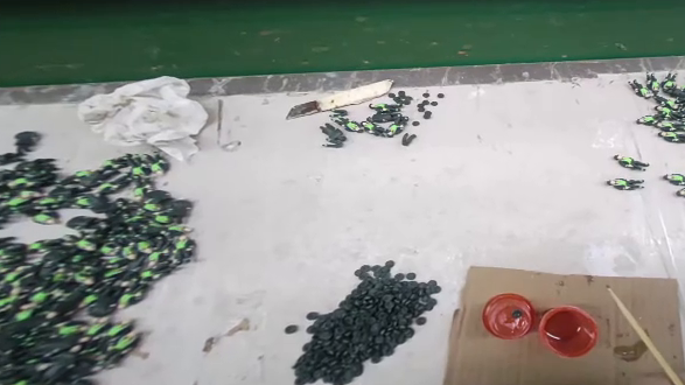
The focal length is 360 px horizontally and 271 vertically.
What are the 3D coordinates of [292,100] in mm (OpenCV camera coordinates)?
(-45, -120, 397)

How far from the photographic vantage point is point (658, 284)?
22.1 cm

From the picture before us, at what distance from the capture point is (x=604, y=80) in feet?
0.957

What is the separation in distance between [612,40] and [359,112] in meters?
0.303

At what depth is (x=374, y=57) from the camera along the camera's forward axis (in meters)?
0.396

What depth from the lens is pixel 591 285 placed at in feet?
0.785

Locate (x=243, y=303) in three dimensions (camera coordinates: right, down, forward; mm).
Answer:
(-63, 106, 340)

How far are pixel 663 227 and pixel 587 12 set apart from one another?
35.4 cm

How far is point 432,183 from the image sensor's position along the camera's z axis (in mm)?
323

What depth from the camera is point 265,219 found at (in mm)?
362

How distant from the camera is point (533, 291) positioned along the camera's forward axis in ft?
0.843

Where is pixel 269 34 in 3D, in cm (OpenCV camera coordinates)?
(-7.9, -23.8, 45.9)

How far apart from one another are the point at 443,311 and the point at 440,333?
1.8cm

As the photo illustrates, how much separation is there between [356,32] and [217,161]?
0.233 meters

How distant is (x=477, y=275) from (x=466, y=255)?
0.021 meters

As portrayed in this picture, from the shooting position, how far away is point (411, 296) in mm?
289

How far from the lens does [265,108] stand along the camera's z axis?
40.4 centimetres
